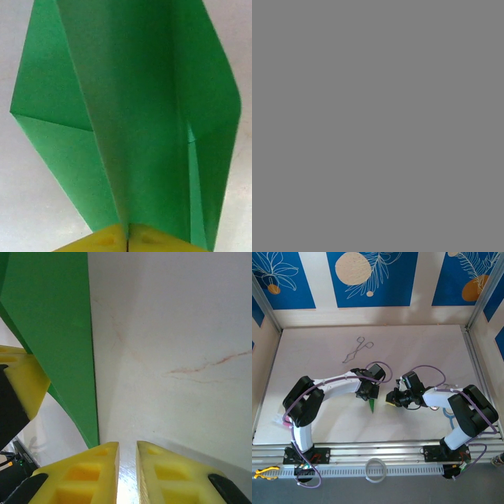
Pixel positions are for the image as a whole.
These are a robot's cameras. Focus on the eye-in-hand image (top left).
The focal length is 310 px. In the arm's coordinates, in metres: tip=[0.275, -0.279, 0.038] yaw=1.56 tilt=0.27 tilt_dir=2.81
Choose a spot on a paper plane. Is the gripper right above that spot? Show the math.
Paper plane: at (131, 95)
Where the gripper would land: (125, 223)
Error right in the picture ≈ 0.003 m
Error up in the picture ≈ 0.042 m
Picture right, in the arm's axes = (cos(yaw), sin(yaw)) = (cos(1.56), sin(1.56)) = (0.011, 1.000)
Picture up, in the arm's axes = (-sin(yaw), cos(yaw)) = (-1.000, 0.011)
Move = error right × picture right + error up × picture up = 0.003 × (0.011, 1.000) + 0.042 × (-1.000, 0.011) = (-0.042, 0.003) m
New position = tip + move = (0.275, -0.279) + (-0.042, 0.003) = (0.233, -0.276) m
Length of the move = √((-0.042)² + 0.003²) = 0.042 m
Lined up (within 0.02 m)? 0.042 ≥ 0.02, so no
